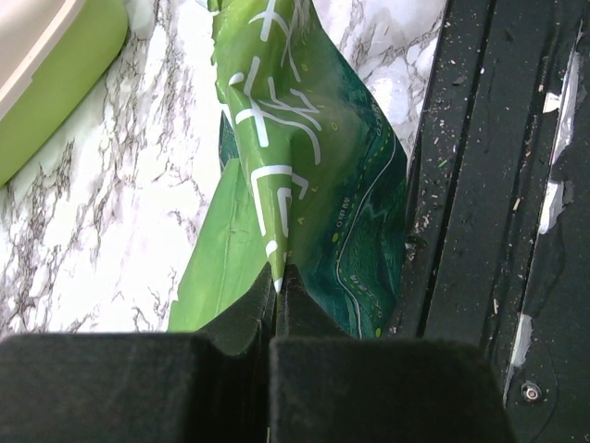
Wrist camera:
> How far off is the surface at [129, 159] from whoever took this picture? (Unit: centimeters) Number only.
39.0
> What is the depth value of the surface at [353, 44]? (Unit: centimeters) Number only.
32.3
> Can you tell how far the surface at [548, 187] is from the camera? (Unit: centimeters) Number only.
25.5
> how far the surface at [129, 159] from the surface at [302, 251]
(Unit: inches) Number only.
12.4
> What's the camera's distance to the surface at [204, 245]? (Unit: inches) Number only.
7.3
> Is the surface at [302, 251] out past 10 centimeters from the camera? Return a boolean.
True
